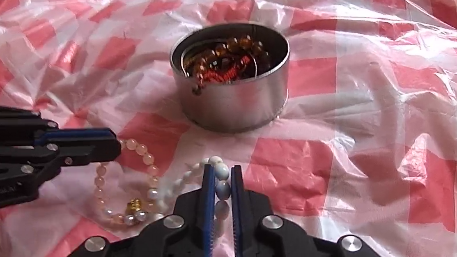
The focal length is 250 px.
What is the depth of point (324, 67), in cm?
22.5
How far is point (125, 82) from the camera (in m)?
0.260
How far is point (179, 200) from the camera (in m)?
0.096
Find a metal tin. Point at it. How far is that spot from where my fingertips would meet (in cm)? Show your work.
Where the fingertips would meet: pixel (225, 182), depth ≈ 12.9 cm
Metal tin: pixel (233, 99), depth ≈ 17.9 cm
Forward = object depth − fingertip depth = 17.9 − 12.9 = 5.0 cm
Right of the fingertips ≈ 0.7 cm
Down from the fingertips ≈ -4.6 cm
Total distance = √(forward² + right² + down²) = √(5.0² + 0.7² + (-4.6)²) = 6.8 cm
